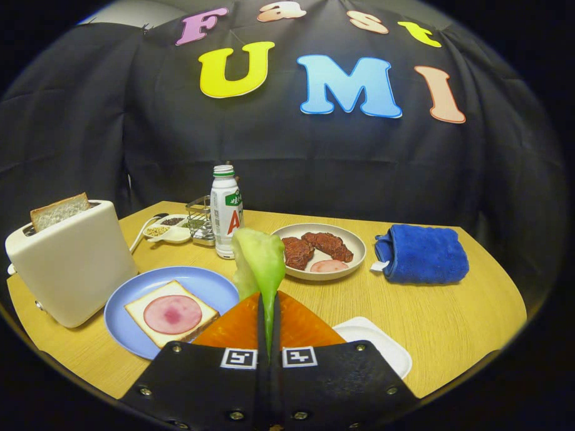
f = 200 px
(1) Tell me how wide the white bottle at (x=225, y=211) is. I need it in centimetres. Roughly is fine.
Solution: 6
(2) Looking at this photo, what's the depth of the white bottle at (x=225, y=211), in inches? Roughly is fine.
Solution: 15
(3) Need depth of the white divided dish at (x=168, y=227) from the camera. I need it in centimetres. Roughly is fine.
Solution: 51
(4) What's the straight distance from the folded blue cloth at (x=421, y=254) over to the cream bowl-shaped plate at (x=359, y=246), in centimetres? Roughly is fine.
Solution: 14
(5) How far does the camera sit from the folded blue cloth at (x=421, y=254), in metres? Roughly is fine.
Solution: 0.28
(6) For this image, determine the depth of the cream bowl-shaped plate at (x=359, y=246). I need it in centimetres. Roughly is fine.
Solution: 39
